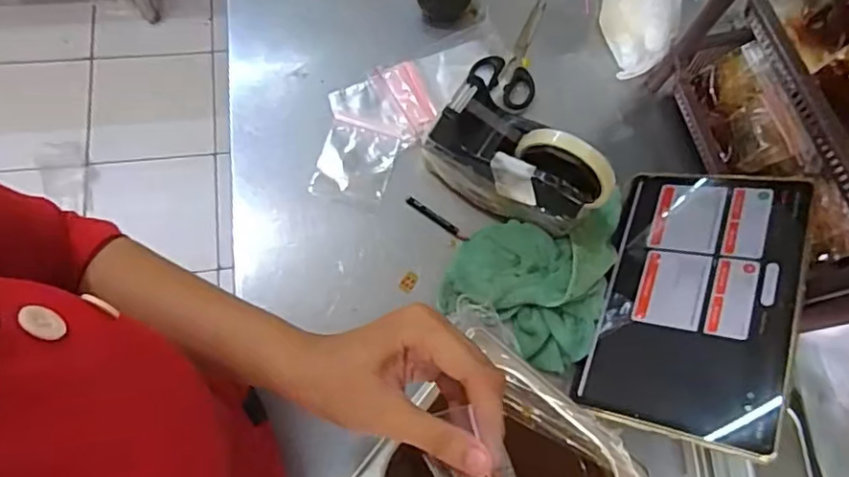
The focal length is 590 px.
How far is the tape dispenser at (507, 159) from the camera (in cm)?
54.3
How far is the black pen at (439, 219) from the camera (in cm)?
59.0
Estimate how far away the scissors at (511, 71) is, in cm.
66.7
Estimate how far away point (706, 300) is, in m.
0.528
